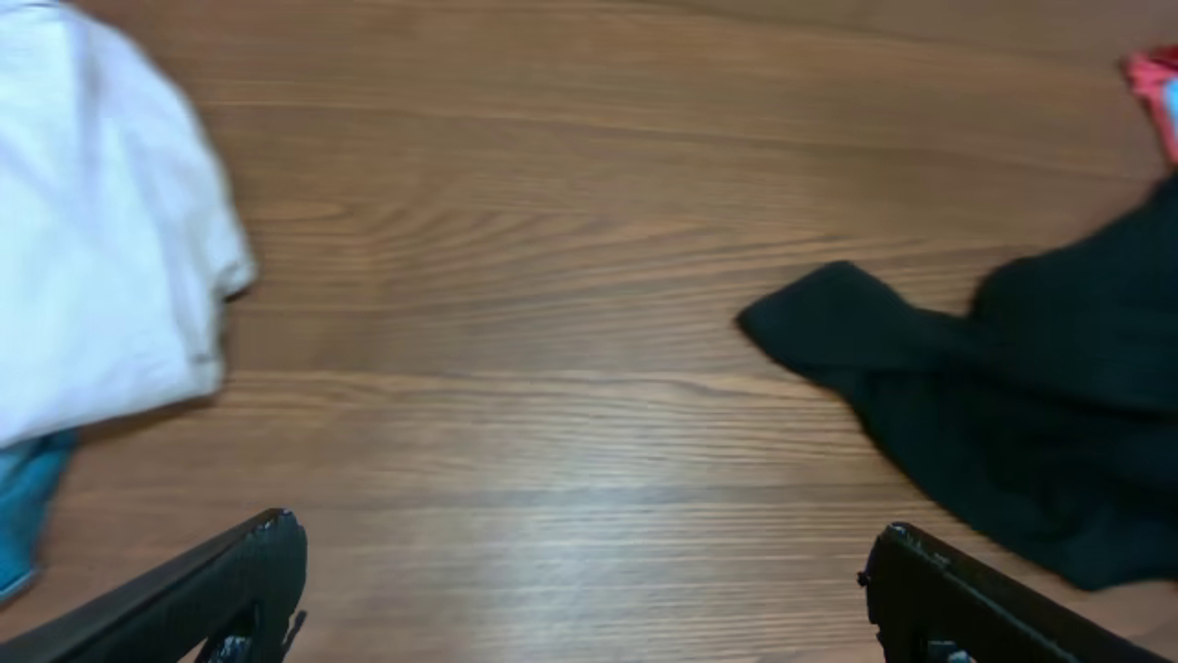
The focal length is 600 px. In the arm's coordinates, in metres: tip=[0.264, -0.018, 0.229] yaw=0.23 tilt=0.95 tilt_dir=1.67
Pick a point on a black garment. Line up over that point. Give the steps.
Black garment: at (1013, 398)
Spot straight below the gripper: (502, 613)
Offset right in the picture: about 0.334 m
Offset up in the picture: about 0.136 m
Picture right, in the arm's axes = (cos(yaw), sin(yaw)) = (cos(0.23), sin(0.23)) = (0.974, 0.228)
Picture up, in the arm's axes = (-sin(yaw), cos(yaw)) = (-0.228, 0.974)
Move = offset right * picture right + offset up * picture up = 0.334 * (0.974, 0.228) + 0.136 * (-0.228, 0.974) = (0.294, 0.209) m
Target = tip + move = (0.264, -0.018) + (0.294, 0.209) = (0.558, 0.191) m
Distance to move = sqrt(0.294^2 + 0.209^2) = 0.361 m
Lined up before the move (within 0.02 m)? 0.361 >= 0.02, so no
